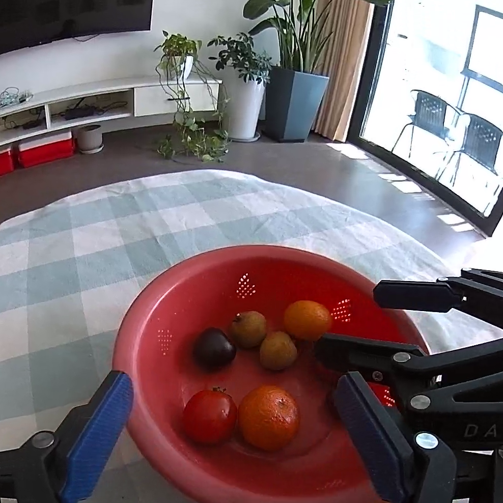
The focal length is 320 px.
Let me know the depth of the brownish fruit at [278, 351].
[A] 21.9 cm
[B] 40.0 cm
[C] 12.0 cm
[A] 21.9 cm
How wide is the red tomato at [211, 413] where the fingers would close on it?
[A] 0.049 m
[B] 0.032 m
[B] 0.032 m
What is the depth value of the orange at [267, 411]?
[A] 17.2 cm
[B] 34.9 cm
[A] 17.2 cm
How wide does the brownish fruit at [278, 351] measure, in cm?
2.7 cm
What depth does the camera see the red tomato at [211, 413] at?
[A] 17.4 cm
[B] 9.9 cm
[A] 17.4 cm
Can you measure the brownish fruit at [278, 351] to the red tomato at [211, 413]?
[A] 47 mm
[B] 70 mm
[B] 70 mm
